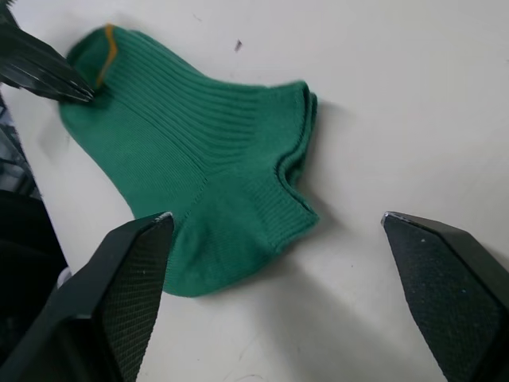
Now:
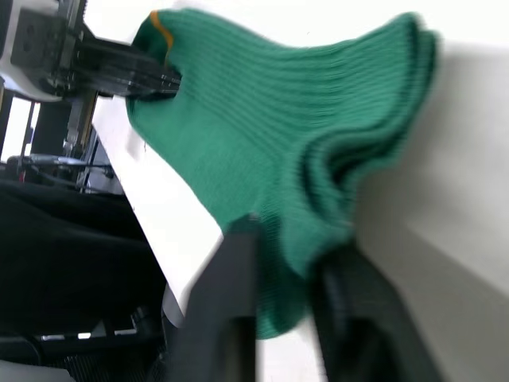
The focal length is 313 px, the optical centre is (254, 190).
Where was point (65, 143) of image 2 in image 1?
out of view
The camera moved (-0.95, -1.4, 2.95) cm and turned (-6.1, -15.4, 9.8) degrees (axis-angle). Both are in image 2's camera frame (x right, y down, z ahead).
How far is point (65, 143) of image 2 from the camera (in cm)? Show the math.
Match in image 1: out of view, so can't triangulate
Depth ≈ 22.5 cm
